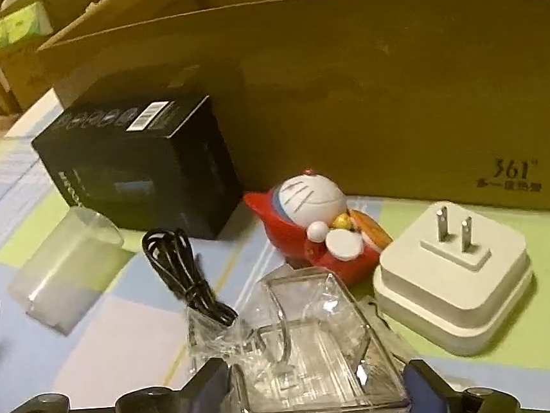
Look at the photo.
In a swap of the red Doraemon toy and the white plug adapter, is the red Doraemon toy's trip across the image toward the left or right? Return JSON.
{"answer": "right"}
Would shoving the black FLYCO box near (148, 162) rightward bring it closer to the middle of the picture? Return JSON.
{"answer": "yes"}
Does a leftward nudge carry the cardboard box near (394, 57) toward the centre or away from the centre of the image? Return JSON.
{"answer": "toward the centre"}
If you scanned the image starting at its left edge, which would you reach last, the white plug adapter or the red Doraemon toy? Return JSON.
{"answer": "the white plug adapter"}
Pushing it away from the image centre, which direction does the black FLYCO box near (148, 162) go: right or left? Return JSON.
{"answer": "left"}
